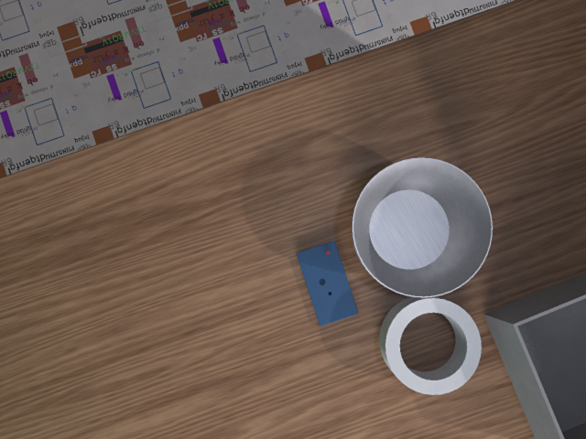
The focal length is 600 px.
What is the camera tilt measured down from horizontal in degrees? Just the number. 87
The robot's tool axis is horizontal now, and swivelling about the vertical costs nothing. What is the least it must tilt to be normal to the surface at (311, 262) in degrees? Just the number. 90
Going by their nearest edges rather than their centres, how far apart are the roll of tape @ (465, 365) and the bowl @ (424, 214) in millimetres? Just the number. 7
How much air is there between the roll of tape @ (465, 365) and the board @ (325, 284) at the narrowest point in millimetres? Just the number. 32
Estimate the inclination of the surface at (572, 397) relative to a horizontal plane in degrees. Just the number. 0
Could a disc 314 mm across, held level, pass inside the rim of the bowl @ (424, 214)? no
